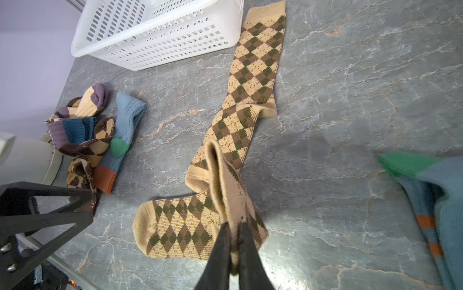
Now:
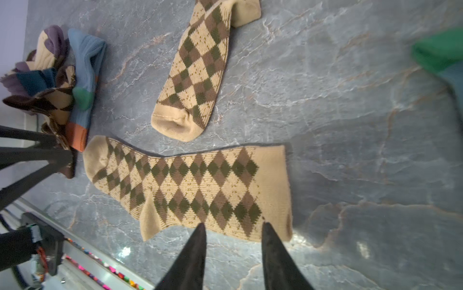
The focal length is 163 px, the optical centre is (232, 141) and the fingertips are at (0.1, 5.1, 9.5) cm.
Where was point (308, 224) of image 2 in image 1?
[314, 282]
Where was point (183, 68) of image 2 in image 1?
[214, 139]
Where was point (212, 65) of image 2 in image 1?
[239, 141]
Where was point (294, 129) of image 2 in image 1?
[301, 200]
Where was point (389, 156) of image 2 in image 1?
[370, 231]
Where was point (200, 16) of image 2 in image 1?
[231, 104]
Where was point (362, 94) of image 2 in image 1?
[349, 182]
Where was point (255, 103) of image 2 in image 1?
[271, 175]
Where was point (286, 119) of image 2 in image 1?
[295, 192]
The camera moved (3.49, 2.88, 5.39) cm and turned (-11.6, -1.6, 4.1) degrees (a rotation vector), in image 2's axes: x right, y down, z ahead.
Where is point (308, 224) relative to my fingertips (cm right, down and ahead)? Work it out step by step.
Match in image 1: (314, 282)
Lens distortion: small
Corrected for the turn = (314, 282) rotated by (11.6, 1.6, -4.1) degrees = (316, 228)
Parallax in x = 316 − 308 = 8 px, too small to triangulate
Estimated depth ≈ 13.2 cm
Right of the camera ≈ 6.1 cm
Down from the camera ≈ 6.3 cm
From the fingertips = (right, down, depth) − fingertips = (6.1, 6.3, 13.2) − (0.1, 5.1, 9.5) = (6.0, 1.2, 3.7) cm
Would closing now pinch that exact spot? no
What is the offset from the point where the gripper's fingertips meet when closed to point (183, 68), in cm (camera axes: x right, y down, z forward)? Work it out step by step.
Match in image 1: (214, 139)
Lens distortion: small, but non-square pixels can throw off triangulation
Estimated depth ≈ 18.9 cm
Right of the camera ≈ -5.7 cm
Down from the camera ≈ -7.9 cm
From the fingertips = (right, down, depth) − fingertips = (-5.7, -7.9, 18.9) − (0.1, 5.1, 9.5) = (-5.8, -13.0, 9.4) cm
Would closing now pinch that exact spot? no
